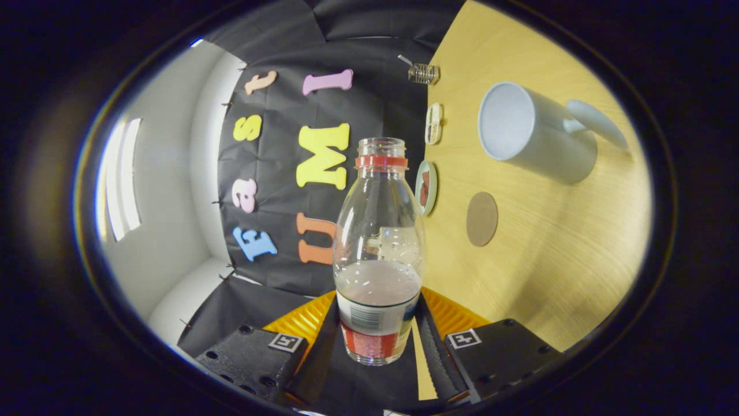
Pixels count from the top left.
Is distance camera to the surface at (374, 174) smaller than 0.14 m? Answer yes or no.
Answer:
Yes.
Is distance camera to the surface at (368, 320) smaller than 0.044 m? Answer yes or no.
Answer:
No.
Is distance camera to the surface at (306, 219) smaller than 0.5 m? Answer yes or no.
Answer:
No.
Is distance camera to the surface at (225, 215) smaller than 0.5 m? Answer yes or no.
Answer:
No.
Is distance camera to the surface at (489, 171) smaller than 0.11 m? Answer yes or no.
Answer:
No.
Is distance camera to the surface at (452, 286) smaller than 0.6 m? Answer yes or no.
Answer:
Yes.
